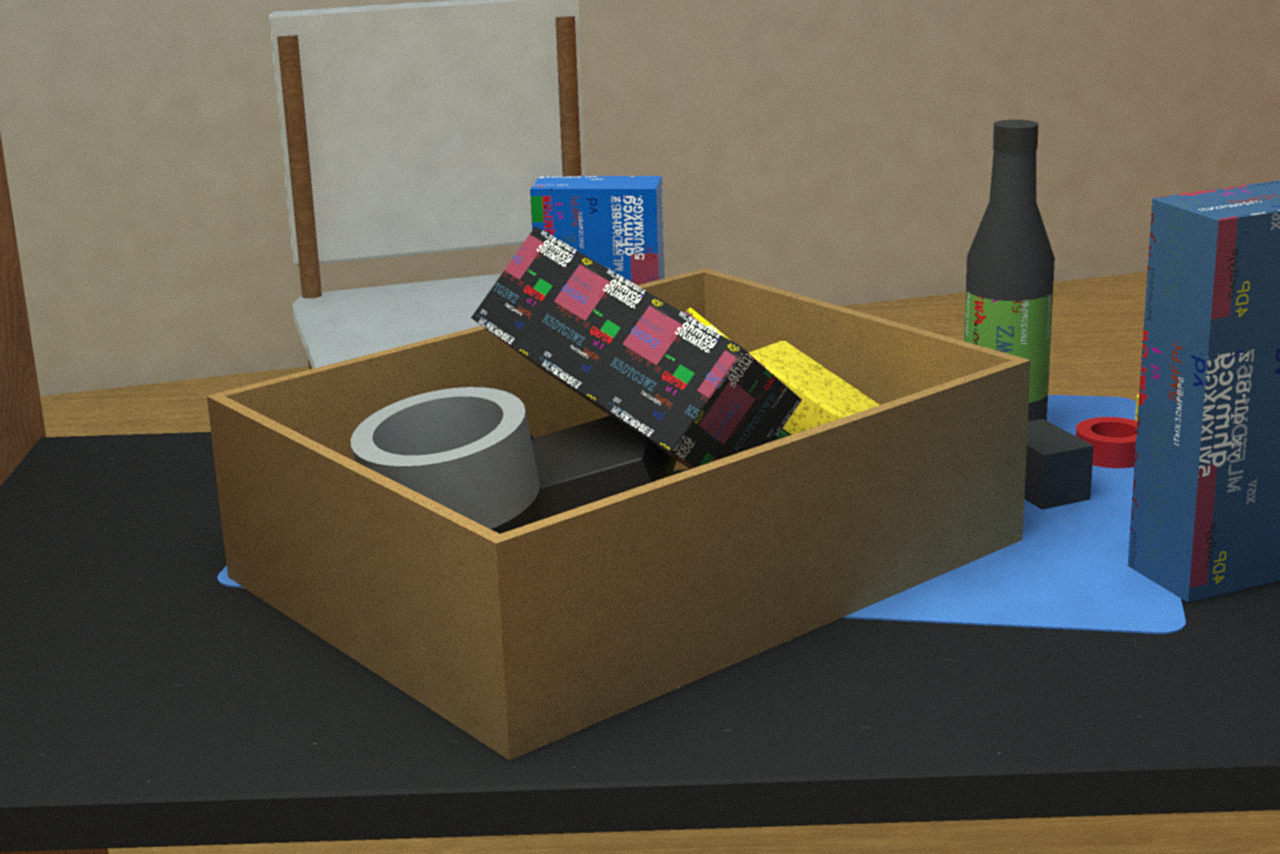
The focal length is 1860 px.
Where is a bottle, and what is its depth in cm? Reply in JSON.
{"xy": [1013, 263], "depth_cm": 126.3}
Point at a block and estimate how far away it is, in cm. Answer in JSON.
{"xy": [1056, 466], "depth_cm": 121.5}
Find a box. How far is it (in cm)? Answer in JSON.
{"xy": [634, 354], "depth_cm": 108.1}
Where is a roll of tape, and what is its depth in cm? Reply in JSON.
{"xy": [462, 474], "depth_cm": 102.3}
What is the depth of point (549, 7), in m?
2.56
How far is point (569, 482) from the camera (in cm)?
107.4
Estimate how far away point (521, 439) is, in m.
1.05
